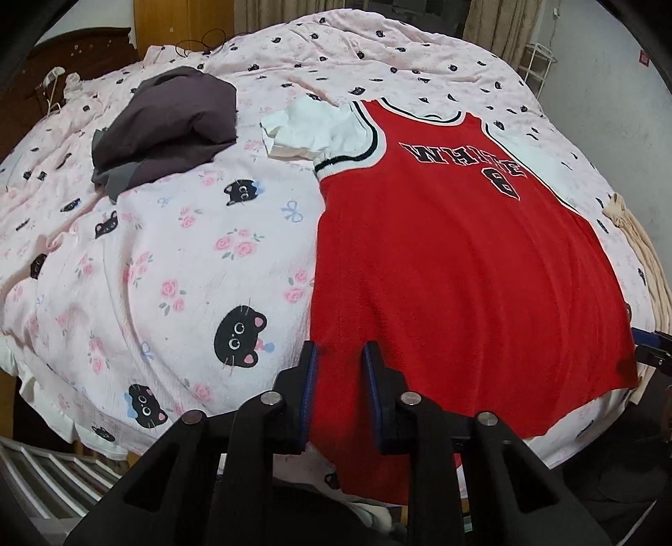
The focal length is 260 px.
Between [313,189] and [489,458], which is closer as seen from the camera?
[489,458]

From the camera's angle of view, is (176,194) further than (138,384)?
Yes

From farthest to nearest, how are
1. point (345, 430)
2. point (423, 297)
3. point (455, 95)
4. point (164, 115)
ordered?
point (455, 95), point (164, 115), point (423, 297), point (345, 430)

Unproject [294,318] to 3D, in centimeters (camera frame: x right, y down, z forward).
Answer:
(-2.2, 1.7, 13.2)

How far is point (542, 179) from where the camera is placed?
9.65 inches

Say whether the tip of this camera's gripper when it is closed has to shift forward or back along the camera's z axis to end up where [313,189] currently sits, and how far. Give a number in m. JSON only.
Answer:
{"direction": "forward", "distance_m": 0.047}

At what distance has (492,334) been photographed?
0.12 m

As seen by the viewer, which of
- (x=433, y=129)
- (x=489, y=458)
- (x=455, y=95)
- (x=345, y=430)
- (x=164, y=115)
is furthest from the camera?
(x=455, y=95)

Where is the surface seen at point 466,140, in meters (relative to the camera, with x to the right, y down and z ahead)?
(0.166, -0.185, 0.267)

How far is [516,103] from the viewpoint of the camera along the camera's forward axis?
0.53m

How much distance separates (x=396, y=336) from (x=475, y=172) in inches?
7.74

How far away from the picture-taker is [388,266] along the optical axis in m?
0.14

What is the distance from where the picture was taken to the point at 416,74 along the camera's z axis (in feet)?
1.75

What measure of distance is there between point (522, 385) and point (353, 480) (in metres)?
0.11

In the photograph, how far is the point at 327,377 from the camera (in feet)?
0.38

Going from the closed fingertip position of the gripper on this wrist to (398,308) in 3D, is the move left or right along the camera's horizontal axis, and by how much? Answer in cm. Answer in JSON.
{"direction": "right", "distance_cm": 3.2}

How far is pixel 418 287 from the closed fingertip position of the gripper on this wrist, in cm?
5.6

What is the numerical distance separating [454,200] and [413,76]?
598mm

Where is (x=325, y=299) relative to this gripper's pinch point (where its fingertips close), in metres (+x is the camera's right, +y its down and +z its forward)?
(-0.006, -0.027, 0.003)

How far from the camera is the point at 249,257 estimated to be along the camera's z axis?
14.6 centimetres

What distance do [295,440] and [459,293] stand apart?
114 millimetres

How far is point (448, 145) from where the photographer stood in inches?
9.85

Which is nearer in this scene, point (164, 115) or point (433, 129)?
point (164, 115)

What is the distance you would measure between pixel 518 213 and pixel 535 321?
10.5cm

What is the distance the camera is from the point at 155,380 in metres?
0.12

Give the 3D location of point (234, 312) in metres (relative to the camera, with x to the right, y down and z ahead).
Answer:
(-0.055, 0.015, 0.130)

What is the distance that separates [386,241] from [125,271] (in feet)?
0.57
